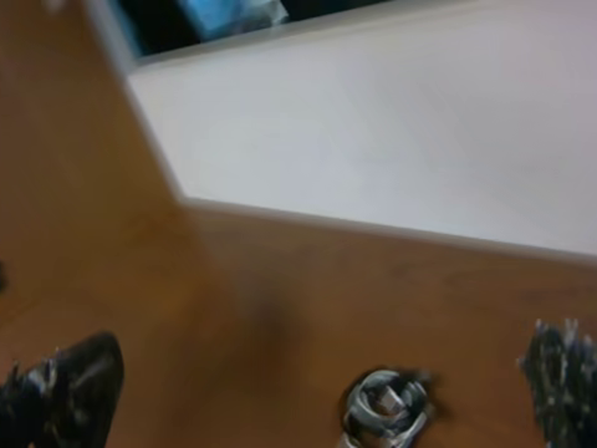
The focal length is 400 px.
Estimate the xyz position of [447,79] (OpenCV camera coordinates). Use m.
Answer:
(0.203, -0.198, 0.540)

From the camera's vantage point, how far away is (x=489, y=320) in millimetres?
533

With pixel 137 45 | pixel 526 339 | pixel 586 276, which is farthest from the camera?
pixel 137 45

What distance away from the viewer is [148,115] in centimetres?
101.8

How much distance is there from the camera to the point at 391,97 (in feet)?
1.980

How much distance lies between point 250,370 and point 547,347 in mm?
549

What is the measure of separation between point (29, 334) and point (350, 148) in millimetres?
739

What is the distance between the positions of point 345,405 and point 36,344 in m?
0.640

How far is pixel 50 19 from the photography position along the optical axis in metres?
0.881

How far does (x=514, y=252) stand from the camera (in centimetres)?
62.2

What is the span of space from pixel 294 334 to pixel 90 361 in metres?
0.557

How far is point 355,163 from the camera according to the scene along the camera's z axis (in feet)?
2.333

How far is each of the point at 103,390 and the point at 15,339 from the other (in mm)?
939

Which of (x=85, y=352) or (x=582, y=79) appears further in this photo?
(x=582, y=79)

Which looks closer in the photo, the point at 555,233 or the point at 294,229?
the point at 555,233

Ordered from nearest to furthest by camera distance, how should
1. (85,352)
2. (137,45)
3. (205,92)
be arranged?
(85,352), (205,92), (137,45)

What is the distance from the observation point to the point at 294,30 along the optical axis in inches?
25.47

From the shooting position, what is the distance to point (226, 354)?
62.7 cm

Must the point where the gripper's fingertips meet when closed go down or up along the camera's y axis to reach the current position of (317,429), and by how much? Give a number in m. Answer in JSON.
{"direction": "down", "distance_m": 0.210}

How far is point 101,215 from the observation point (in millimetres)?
1007

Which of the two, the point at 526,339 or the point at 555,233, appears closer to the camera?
the point at 526,339

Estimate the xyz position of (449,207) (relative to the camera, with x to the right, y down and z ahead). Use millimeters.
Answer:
(245, -27, 644)

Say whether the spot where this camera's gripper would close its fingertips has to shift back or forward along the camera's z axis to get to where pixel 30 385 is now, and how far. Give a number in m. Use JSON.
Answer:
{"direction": "back", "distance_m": 0.024}

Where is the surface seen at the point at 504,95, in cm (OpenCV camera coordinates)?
(26.7, -16.7, 50.8)

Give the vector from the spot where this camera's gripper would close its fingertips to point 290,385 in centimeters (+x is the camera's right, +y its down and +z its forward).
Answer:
(-1.4, 18.2, 44.9)

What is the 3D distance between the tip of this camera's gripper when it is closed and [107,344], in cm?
4.7

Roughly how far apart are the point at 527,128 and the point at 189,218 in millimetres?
832
